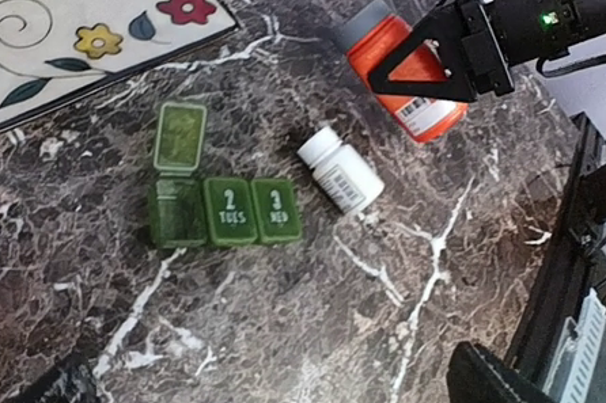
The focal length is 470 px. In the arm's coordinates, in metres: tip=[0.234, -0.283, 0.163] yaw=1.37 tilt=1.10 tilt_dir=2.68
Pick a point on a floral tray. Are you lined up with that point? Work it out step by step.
Floral tray: at (29, 49)
Spot straight below the gripper: (142, 399)
Offset right in the image ≈ -0.104 m
Offset up in the image ≈ 0.192 m
Image right, in the arm's axes = (cos(yaw), sin(yaw)) = (cos(1.37), sin(1.37)) = (0.199, 0.980)
Image up, in the arm's axes = (-sin(yaw), cos(yaw)) = (-0.980, 0.199)
Move = offset right · image right + offset up · image up = -0.104 · (0.199, 0.980) + 0.192 · (-0.980, 0.199) = (-0.209, -0.064) m
New position = tip + move = (0.234, -0.283) + (-0.209, -0.064) = (0.025, -0.347) m
Distance to move = √((-0.209)² + (-0.064)²) = 0.219 m
Lined up (within 0.02 m)? 0.219 ≥ 0.02, so no
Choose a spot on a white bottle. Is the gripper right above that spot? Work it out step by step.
White bottle: at (343, 174)
Spot straight below the gripper: (142, 399)
Offset right in the image ≈ 0.111 m
Offset up in the image ≈ 0.144 m
Image right, in the arm's axes = (cos(yaw), sin(yaw)) = (cos(1.37), sin(1.37)) = (0.199, 0.980)
Image up, in the arm's axes = (-sin(yaw), cos(yaw)) = (-0.980, 0.199)
Move = offset right · image right + offset up · image up = 0.111 · (0.199, 0.980) + 0.144 · (-0.980, 0.199) = (-0.119, 0.137) m
New position = tip + move = (0.234, -0.283) + (-0.119, 0.137) = (0.115, -0.146) m
Distance to move = √((-0.119)² + 0.137²) = 0.181 m
Lined up (within 0.02 m)? 0.181 ≥ 0.02, so no
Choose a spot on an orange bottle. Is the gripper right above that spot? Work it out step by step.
Orange bottle: at (374, 31)
Spot straight below the gripper: (142, 399)
Offset right in the image ≈ 0.123 m
Offset up in the image ≈ 0.244 m
Image right, in the arm's axes = (cos(yaw), sin(yaw)) = (cos(1.37), sin(1.37)) = (0.199, 0.980)
Image up, in the arm's axes = (-sin(yaw), cos(yaw)) = (-0.980, 0.199)
Move = offset right · image right + offset up · image up = 0.123 · (0.199, 0.980) + 0.244 · (-0.980, 0.199) = (-0.215, 0.169) m
New position = tip + move = (0.234, -0.283) + (-0.215, 0.169) = (0.019, -0.114) m
Distance to move = √((-0.215)² + 0.169²) = 0.273 m
Lined up (within 0.02 m)? 0.273 ≥ 0.02, so no
